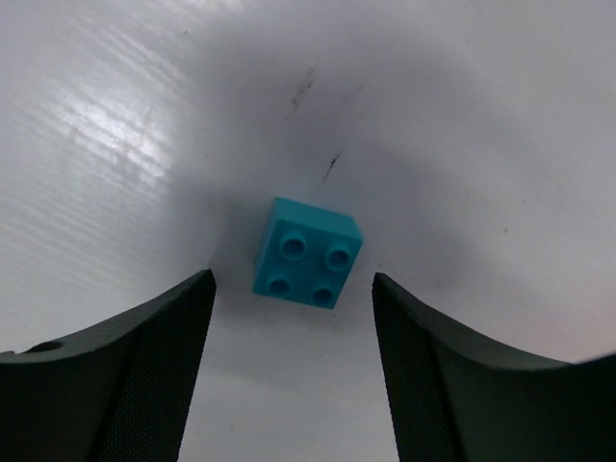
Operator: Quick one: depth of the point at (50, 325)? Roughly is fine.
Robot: 16 cm.
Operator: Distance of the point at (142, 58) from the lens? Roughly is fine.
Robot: 12 cm.
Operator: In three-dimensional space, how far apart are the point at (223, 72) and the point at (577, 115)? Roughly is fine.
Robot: 13 cm.
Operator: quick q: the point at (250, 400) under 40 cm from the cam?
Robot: Yep.
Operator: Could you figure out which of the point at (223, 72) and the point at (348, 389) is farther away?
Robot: The point at (348, 389).
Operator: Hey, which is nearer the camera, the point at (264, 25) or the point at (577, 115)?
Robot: The point at (264, 25).
